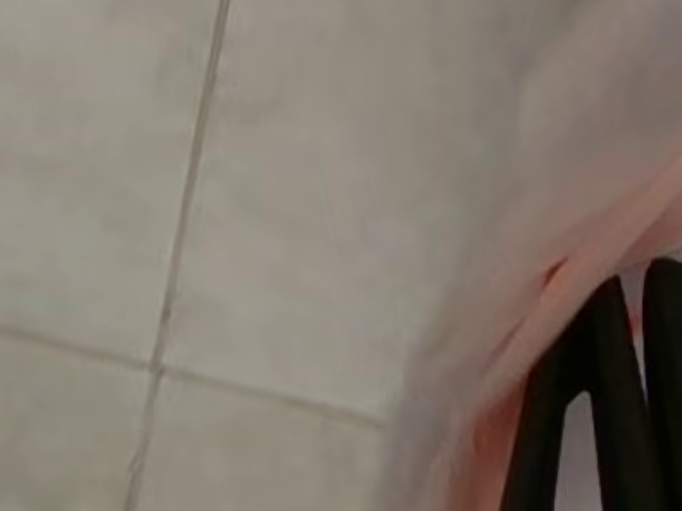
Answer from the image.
(1) depth of point (339, 356)
Tell me briefly.
Solution: Point (339, 356) sits 42.4 cm from the camera.
(2) How much is the distance from point (353, 418) to point (339, 356)? Tell me briefly.
Solution: Point (353, 418) and point (339, 356) sit about 2.6 cm from each other.
(3) how far between point (285, 52) and point (565, 23)
Tell me briefly.
Solution: The straight-line distance between point (285, 52) and point (565, 23) is 9.6 cm.
